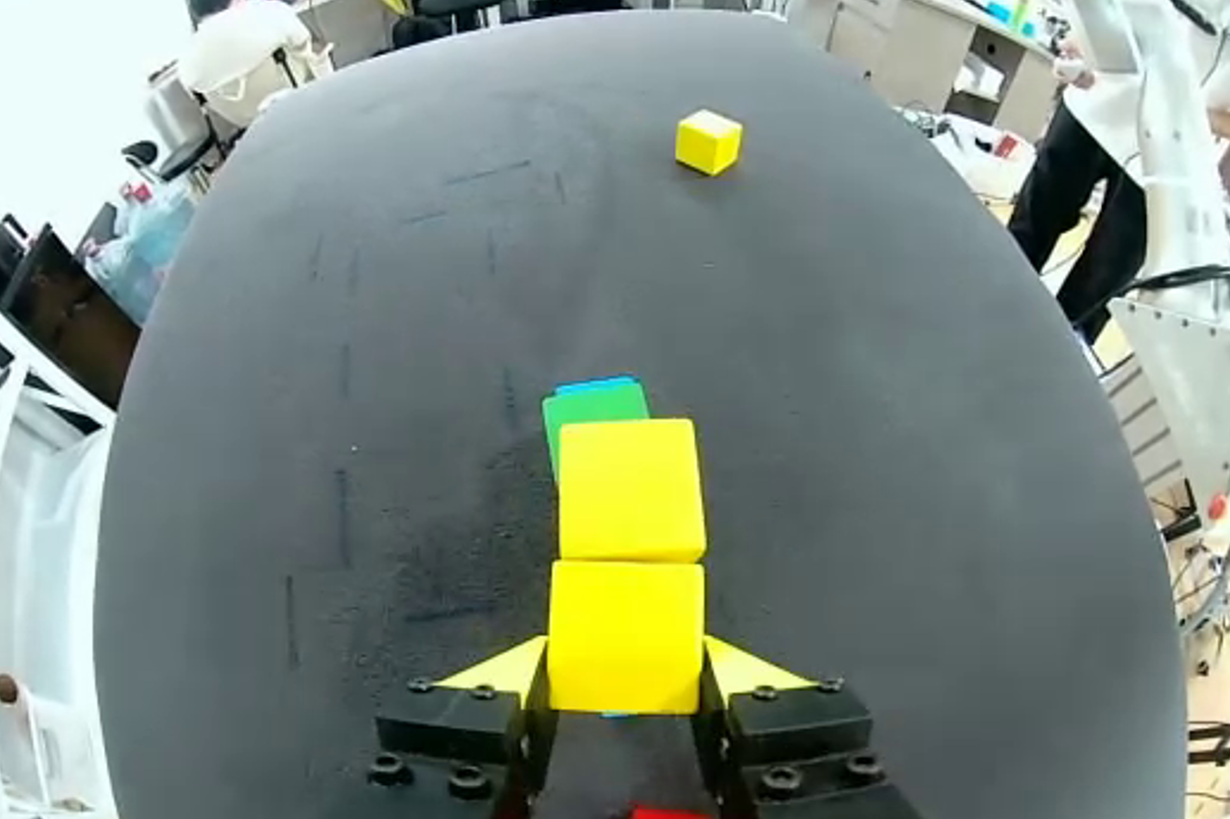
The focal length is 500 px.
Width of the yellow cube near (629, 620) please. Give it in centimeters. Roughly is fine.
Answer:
3 centimeters
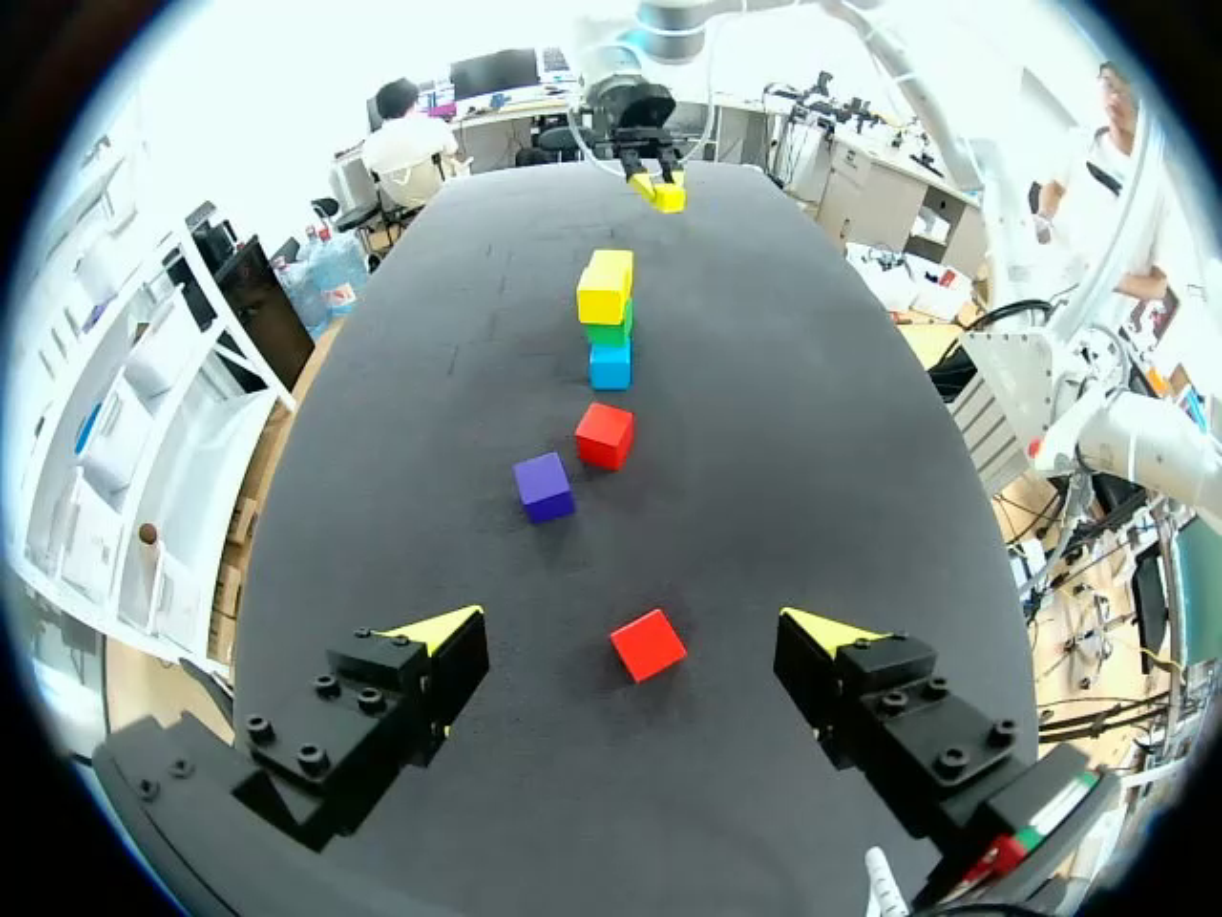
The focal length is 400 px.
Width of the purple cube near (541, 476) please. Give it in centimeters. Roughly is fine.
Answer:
3 centimeters
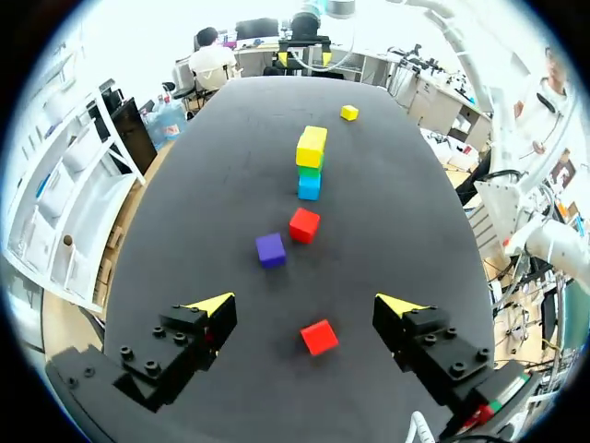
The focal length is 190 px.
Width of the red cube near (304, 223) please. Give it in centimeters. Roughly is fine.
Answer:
3 centimeters
